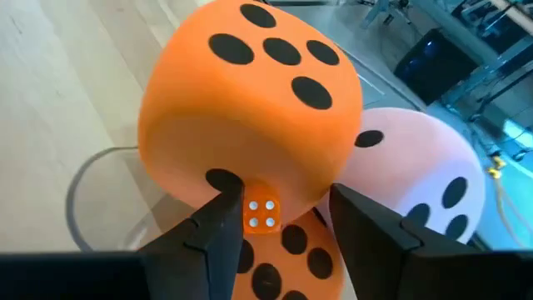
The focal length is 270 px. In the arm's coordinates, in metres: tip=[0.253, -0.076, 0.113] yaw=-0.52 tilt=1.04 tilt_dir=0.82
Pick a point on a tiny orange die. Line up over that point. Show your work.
Tiny orange die: at (262, 212)
Where the gripper would land: (291, 193)
Gap right in the image ≈ -0.011 m
Gap up in the image ≈ -0.009 m
Image right, in the arm's axes = (cos(yaw), sin(yaw)) = (cos(-0.52), sin(-0.52)) = (0.868, -0.497)
Image up, in the arm's axes = (-sin(yaw), cos(yaw)) = (0.497, 0.868)
Move = gap right · image right + gap up · image up = -0.011 · (0.868, -0.497) + (-0.009) · (0.497, 0.868) = (-0.014, -0.002) m
Goal = tip + move = (0.253, -0.076) + (-0.014, -0.002) = (0.239, -0.078) m
Length of the move = √((-0.014)² + (-0.002)²) = 0.014 m
Lined up before the move (within 0.02 m)? 0.014 < 0.02, so yes
